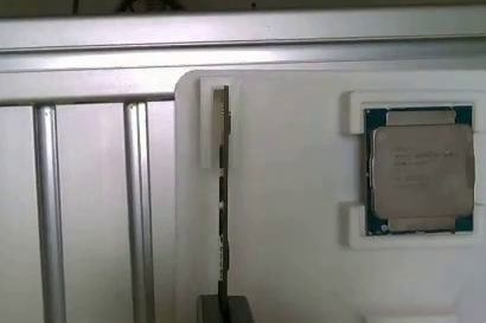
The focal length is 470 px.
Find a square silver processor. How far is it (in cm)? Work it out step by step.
Pixel: (422, 162)
Opposite edges: (421, 122), (421, 230)
Size in pixels = 230 − 122 = 108 px
Physical size ≈ 4.4 cm
Depth = focal length × physical size / size in pixels = 470 × 4.4 / 108 = 19.1 cm
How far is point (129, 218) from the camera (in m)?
0.206
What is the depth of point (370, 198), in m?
0.188
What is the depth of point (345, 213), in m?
0.195
